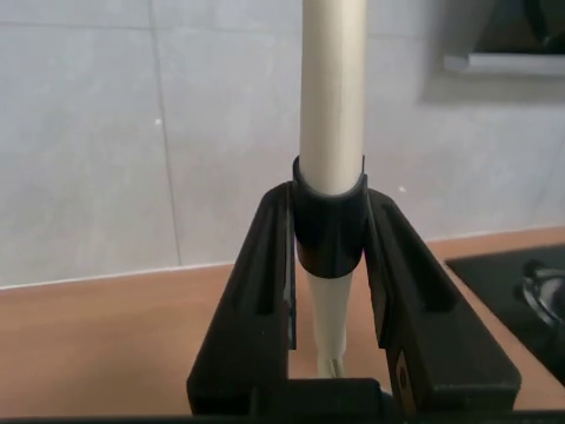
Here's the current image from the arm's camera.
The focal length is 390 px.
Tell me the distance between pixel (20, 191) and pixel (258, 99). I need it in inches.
The distance is about 15.2 inches.
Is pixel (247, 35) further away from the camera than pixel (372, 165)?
No.
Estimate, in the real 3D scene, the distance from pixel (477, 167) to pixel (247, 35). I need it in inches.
Looks like 20.8 inches.
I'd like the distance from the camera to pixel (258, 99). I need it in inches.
Around 23.4 inches.
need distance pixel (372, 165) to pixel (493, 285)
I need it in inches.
~12.5 inches
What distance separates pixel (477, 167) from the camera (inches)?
Looks like 30.2 inches.
